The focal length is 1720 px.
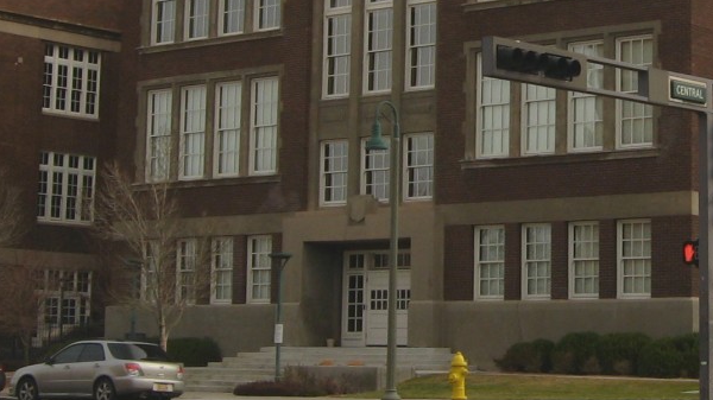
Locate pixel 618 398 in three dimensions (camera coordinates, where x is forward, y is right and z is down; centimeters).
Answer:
(3419, 521, 395)

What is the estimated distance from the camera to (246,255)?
5016cm

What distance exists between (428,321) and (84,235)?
64.5ft

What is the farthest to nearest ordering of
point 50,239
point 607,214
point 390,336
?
1. point 50,239
2. point 607,214
3. point 390,336

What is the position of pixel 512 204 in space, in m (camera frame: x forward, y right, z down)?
(43.68, 3.97, 0.13)

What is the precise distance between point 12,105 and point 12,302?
8611 millimetres

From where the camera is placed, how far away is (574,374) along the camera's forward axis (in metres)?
40.9

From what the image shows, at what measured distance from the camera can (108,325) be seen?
52.3m

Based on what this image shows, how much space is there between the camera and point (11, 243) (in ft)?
189

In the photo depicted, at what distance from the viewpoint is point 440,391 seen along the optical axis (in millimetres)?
39204

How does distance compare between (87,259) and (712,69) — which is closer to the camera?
(712,69)

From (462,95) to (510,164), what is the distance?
8.03ft

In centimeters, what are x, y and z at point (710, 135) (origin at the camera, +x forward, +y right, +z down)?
(2997, 623, -112)

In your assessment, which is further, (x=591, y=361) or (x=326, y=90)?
(x=326, y=90)

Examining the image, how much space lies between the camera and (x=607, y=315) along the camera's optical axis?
41431 mm

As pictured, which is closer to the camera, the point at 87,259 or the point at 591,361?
the point at 591,361

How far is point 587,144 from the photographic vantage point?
4272 cm

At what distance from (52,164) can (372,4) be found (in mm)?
17208

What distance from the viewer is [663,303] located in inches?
1594

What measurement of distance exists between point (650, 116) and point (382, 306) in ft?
33.6

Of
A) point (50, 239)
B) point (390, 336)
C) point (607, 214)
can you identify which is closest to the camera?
point (390, 336)

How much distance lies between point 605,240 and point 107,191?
18128 millimetres

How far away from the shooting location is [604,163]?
138 ft
